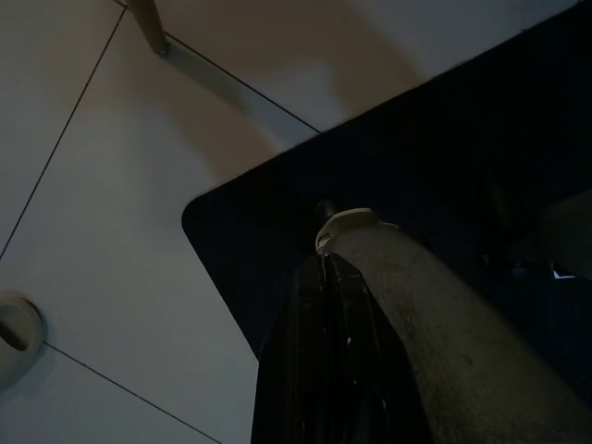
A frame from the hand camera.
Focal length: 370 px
How far is the surface at x=225, y=112 from where the picture was taken?
Answer:
around 55.5 centimeters
How much distance separates the camera from the surface at x=246, y=262?
Answer:
around 60.7 centimeters
Guess how far the surface at x=218, y=266 is from the lens.
Answer:
around 60.3 centimeters
The surface at x=352, y=366 — depth?
Answer:
around 6.6 centimeters
Compute the depth of the surface at x=101, y=236 in camera coordinates.
Answer:
around 57.8 centimeters
The surface at x=149, y=247 is how far from the camera?
Answer:
around 58.5 centimeters
In the actual world, the surface at x=101, y=236 is how far from the surface at x=352, y=366?
Answer:
around 60.2 centimeters
Report the depth value at the surface at x=138, y=56.
Answer:
around 53.1 centimeters
